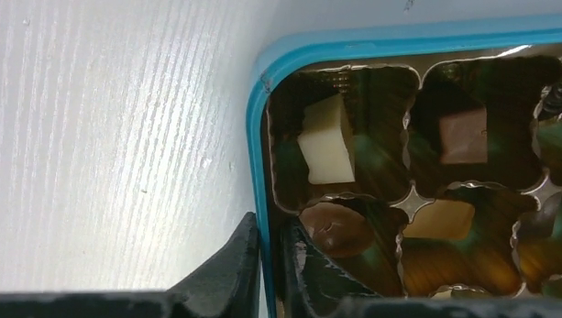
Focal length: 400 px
closer to viewer the surface at 212,207 vs the surface at 221,280: The surface at 221,280.
camera range to the surface at 47,282: 18 centimetres.
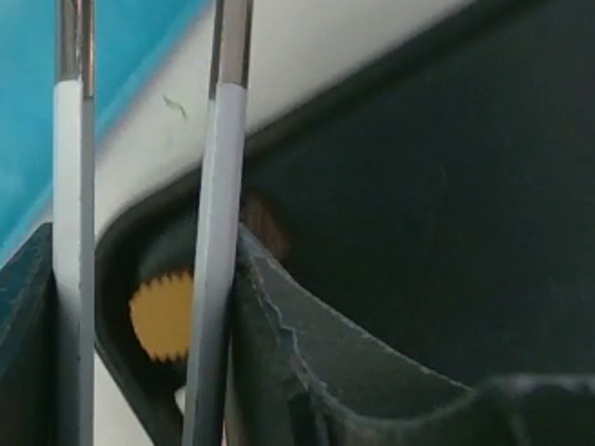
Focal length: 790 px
closer to viewer the surface at 441,421 vs the surface at 399,84: The surface at 441,421.
camera range to the surface at 216,133: 11 centimetres.
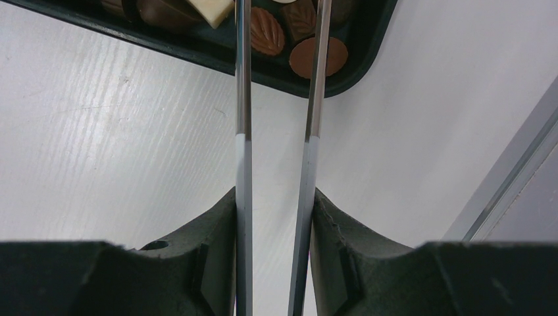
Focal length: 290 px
camera range to the surface at 276,19: 17 centimetres.
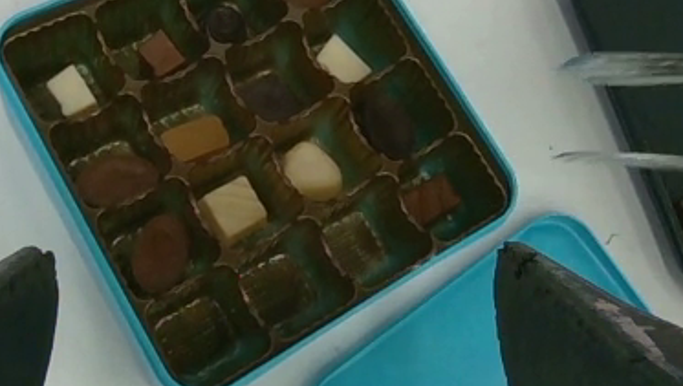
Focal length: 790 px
camera range to the surface at 145,149: 36 centimetres.
